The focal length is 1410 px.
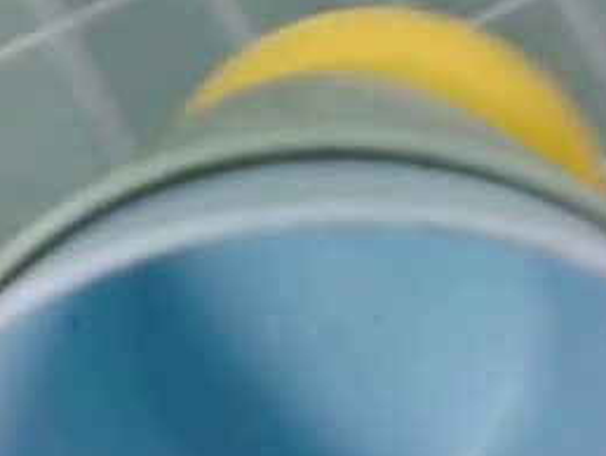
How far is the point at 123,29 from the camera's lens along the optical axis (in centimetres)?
35.9

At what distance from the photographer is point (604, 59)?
1.251 feet

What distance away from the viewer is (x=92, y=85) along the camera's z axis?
353 millimetres

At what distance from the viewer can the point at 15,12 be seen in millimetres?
356

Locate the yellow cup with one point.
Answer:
(426,59)

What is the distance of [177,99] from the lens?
1.169 feet

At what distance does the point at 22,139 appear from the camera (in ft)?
1.136
